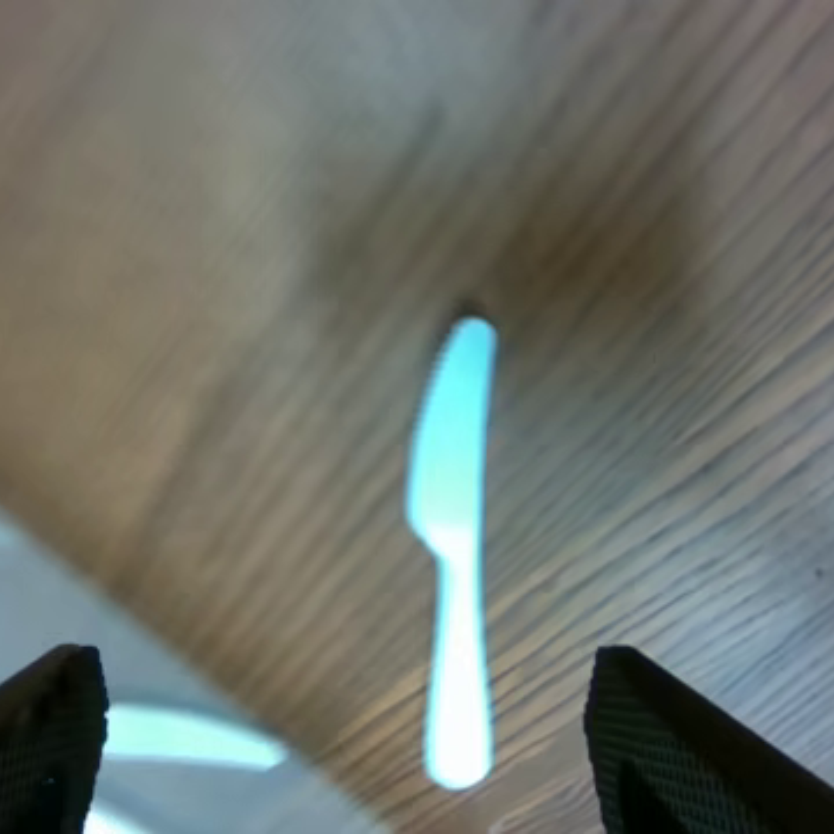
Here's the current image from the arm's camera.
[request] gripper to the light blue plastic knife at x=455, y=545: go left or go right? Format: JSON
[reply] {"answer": "right"}
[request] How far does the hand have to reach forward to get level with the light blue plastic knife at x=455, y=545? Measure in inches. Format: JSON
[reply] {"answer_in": 5.5}
